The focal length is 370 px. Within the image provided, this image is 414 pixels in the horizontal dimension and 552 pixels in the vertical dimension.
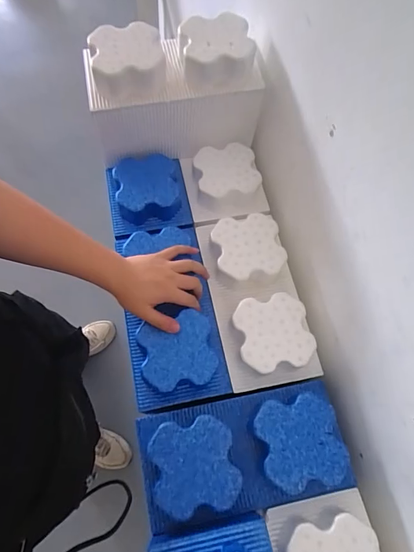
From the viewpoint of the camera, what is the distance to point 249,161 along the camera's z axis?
69.8cm

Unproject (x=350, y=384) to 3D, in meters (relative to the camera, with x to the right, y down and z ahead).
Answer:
(0.218, 0.166, 0.593)

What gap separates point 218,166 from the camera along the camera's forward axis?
695 millimetres

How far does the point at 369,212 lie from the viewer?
46.2cm

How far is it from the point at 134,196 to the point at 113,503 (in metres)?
1.314

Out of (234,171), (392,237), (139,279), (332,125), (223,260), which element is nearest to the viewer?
(392,237)

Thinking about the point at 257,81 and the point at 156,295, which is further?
the point at 257,81

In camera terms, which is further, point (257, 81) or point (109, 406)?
point (109, 406)

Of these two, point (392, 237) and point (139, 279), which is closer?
point (392, 237)

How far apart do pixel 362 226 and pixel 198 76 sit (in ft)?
1.195

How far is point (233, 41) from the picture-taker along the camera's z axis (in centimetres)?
60.4

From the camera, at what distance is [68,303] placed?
4.775 ft

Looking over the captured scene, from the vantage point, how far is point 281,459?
0.520 meters

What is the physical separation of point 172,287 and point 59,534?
1335mm

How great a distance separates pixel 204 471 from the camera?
0.504 m

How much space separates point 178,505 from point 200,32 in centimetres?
70.9

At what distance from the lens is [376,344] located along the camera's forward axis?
50.4 centimetres

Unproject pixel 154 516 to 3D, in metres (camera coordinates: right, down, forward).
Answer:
(-0.074, 0.337, 0.525)

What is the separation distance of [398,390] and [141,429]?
357mm

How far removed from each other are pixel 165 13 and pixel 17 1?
1.078 metres

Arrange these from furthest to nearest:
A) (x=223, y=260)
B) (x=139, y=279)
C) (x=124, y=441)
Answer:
(x=124, y=441) → (x=223, y=260) → (x=139, y=279)

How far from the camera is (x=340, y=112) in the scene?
1.505ft

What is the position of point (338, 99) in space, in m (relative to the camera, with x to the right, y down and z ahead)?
(0.156, -0.211, 0.451)
